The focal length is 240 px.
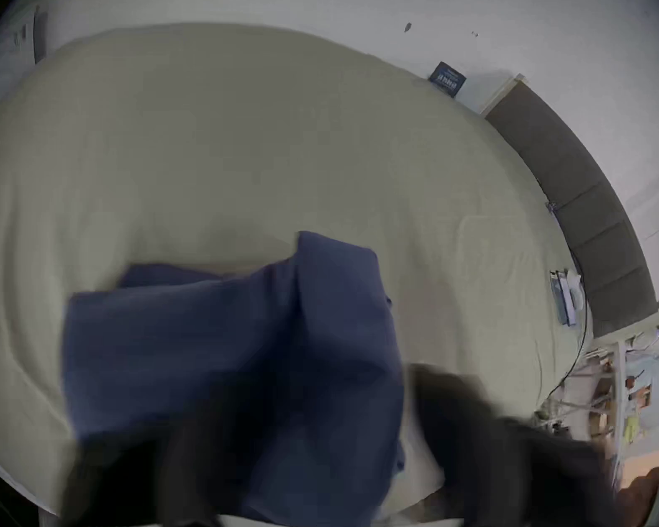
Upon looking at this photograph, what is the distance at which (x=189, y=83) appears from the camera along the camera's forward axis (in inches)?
9.25

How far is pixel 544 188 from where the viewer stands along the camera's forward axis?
61.5 centimetres

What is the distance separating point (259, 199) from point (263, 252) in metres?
0.052

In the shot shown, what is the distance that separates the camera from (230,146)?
21.2 centimetres

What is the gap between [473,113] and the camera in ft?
2.544

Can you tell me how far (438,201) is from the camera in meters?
0.307

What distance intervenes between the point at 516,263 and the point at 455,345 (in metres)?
0.259

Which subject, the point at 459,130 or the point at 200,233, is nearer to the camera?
the point at 200,233

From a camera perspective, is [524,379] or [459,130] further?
[459,130]

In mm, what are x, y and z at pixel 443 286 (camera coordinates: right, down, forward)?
(128, 26, 247)

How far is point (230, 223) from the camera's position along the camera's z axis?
0.591ft

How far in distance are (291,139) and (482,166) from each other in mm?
468

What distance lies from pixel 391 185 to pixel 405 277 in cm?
12.2

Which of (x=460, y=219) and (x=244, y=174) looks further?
(x=460, y=219)

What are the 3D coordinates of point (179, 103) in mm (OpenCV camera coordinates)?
(-190, -198, 212)

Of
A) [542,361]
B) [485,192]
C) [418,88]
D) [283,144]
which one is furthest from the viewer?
[418,88]

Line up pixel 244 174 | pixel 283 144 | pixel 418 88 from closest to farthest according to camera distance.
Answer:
pixel 244 174
pixel 283 144
pixel 418 88

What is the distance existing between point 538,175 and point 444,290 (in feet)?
2.853

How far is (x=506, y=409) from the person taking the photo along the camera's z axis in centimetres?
22.1

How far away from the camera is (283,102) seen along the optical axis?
278 millimetres

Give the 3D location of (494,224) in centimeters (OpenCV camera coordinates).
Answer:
(30.1, -7.3, 36.1)

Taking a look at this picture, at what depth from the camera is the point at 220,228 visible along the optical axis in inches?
6.90

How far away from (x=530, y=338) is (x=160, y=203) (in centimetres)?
52.3
